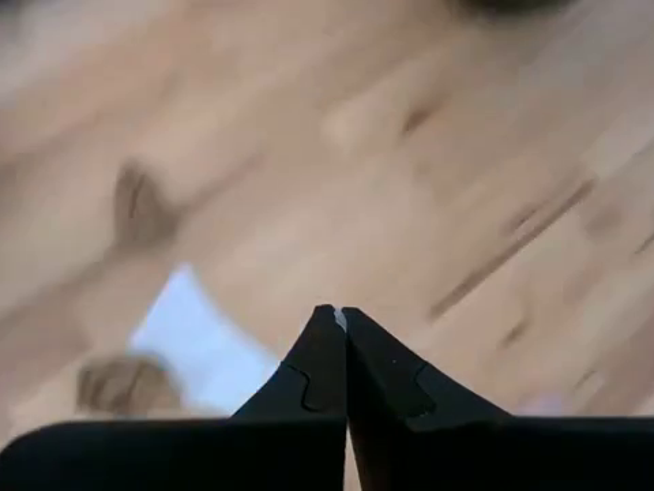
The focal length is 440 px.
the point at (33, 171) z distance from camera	28 centimetres
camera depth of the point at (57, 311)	28 centimetres
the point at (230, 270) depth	31 centimetres
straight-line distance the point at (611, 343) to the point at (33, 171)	47 centimetres
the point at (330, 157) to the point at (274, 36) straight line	10 centimetres
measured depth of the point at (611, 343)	39 centimetres
